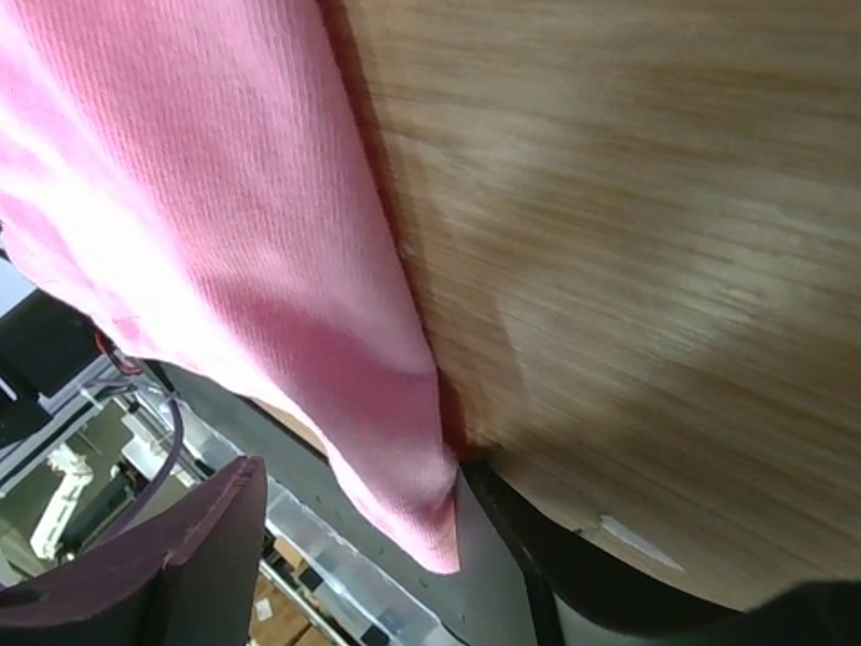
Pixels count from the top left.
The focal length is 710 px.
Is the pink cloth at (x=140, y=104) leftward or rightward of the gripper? left
